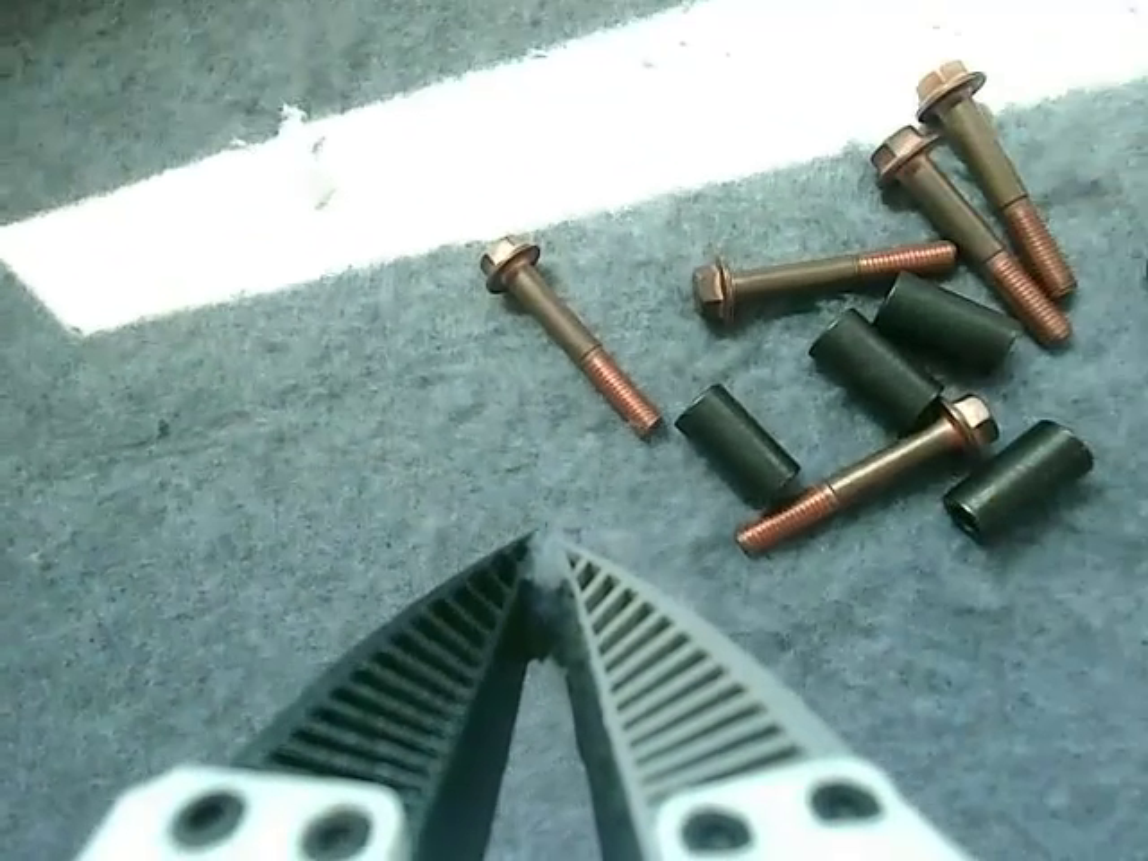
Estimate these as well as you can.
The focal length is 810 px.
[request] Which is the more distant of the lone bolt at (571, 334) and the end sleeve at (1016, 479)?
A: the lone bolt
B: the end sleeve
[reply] A: the lone bolt
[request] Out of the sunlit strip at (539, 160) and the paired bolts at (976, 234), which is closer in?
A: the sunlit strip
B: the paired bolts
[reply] B: the paired bolts
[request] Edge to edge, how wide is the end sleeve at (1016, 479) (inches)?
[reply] 0.6in
